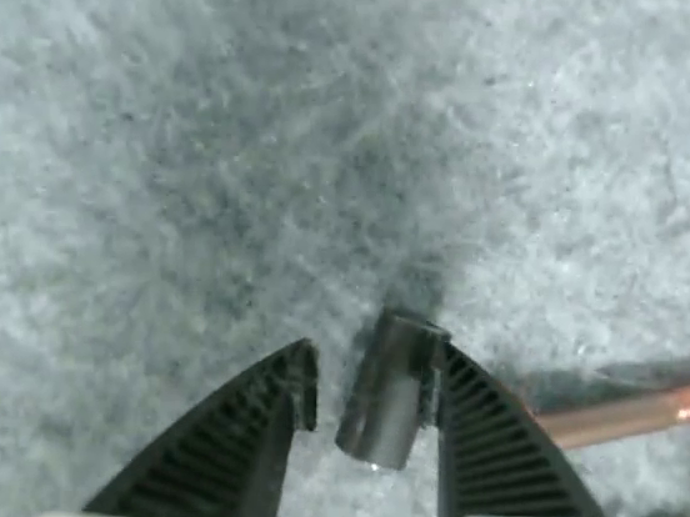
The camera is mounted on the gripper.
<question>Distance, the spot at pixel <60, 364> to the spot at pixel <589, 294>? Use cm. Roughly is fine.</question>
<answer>~13 cm</answer>
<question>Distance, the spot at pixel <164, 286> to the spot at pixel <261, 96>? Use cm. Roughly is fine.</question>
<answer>~5 cm</answer>
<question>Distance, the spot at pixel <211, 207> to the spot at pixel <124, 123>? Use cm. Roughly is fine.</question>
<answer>~3 cm</answer>
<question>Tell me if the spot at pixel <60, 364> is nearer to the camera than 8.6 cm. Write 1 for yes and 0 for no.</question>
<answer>0</answer>
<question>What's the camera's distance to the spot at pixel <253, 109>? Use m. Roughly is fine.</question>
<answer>~0.14 m</answer>
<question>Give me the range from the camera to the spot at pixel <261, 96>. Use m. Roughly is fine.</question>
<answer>~0.14 m</answer>
